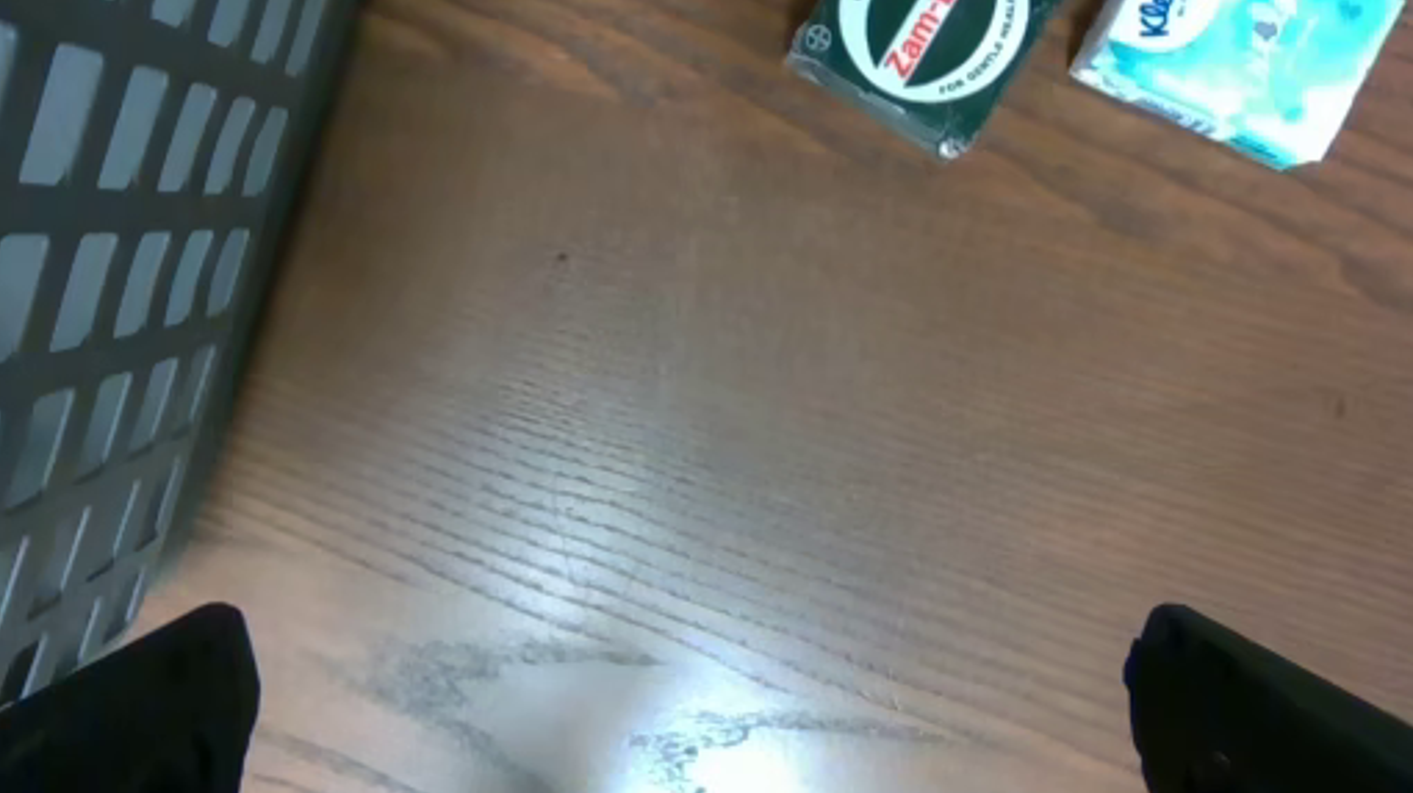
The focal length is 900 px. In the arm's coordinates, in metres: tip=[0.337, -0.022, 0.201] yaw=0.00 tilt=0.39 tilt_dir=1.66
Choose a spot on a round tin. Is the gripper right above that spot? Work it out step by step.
Round tin: at (926, 15)
Where the gripper would land: (701, 403)
Offset right in the picture ≈ 0.065 m
Offset up in the picture ≈ 0.120 m
Picture right, in the arm's axes = (cos(yaw), sin(yaw)) = (cos(0.00), sin(0.00)) = (1.000, 0.000)
Picture up, in the arm's axes = (-sin(yaw), cos(yaw)) = (0.000, 1.000)
Move = offset right × picture right + offset up × picture up = 0.065 × (1.000, 0.000) + 0.120 × (0.000, 1.000) = (0.065, 0.120) m
Goal = tip + move = (0.337, -0.022) + (0.065, 0.120) = (0.402, 0.098) m
Length of the move = √(0.065² + 0.120²) = 0.136 m
Lined up (within 0.02 m)? 0.136 ≥ 0.02, so no
